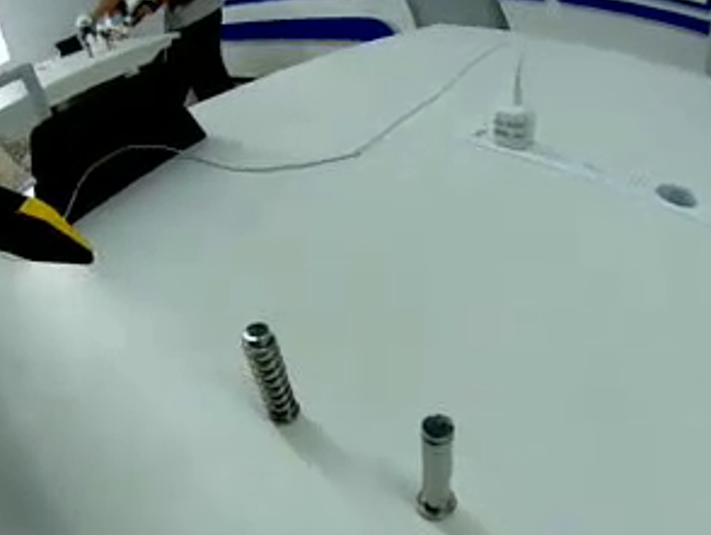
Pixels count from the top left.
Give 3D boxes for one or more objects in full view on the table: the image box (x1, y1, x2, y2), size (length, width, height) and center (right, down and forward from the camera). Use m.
metal spring: [242, 322, 300, 424]; [0.014, 0.009, 0.057]; [-0.038, 0.053, 0.232] m

